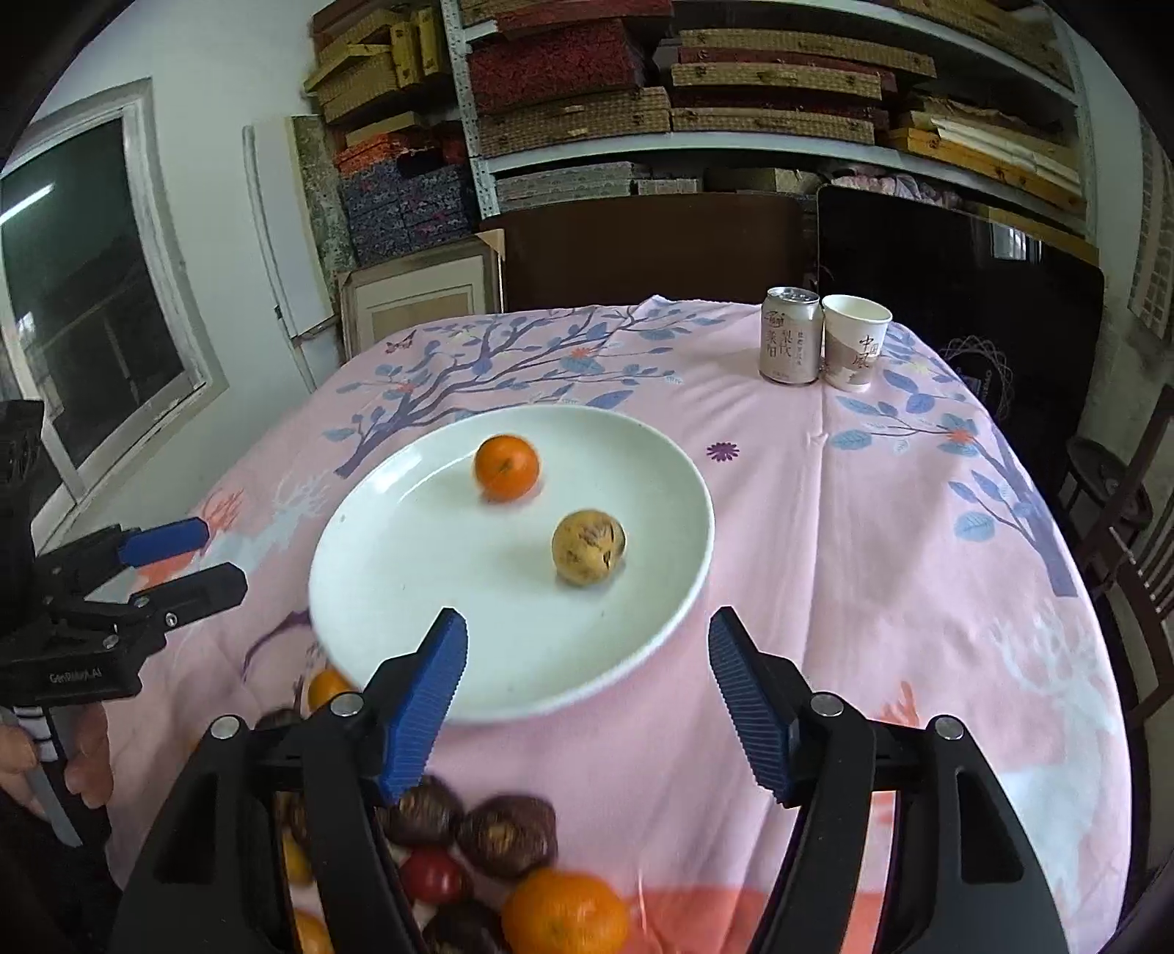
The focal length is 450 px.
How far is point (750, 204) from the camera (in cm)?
90.5
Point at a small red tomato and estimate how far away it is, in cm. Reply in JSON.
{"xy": [446, 875], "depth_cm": 12.8}
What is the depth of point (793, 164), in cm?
89.0
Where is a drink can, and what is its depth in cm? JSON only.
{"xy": [792, 319], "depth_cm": 37.1}
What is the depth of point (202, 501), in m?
0.399
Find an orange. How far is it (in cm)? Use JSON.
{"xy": [507, 461], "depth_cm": 30.4}
